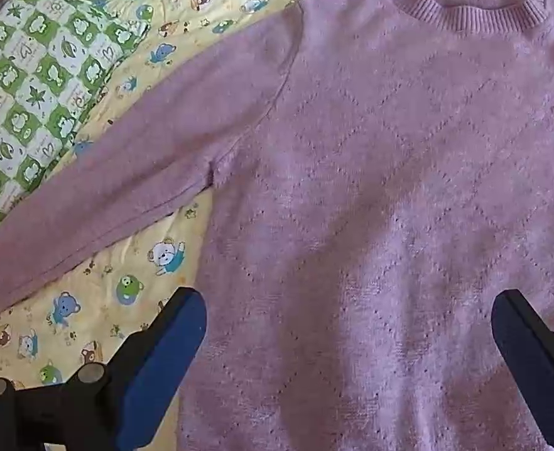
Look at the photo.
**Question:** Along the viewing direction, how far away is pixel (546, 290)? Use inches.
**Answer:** 8.6

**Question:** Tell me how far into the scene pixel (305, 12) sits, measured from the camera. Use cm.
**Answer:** 35.8

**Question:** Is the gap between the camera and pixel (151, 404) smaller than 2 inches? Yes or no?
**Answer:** no

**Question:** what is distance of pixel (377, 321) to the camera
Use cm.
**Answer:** 23.9

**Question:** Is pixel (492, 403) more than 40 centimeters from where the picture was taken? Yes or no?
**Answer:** no

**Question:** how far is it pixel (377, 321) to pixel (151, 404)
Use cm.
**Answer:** 18.5

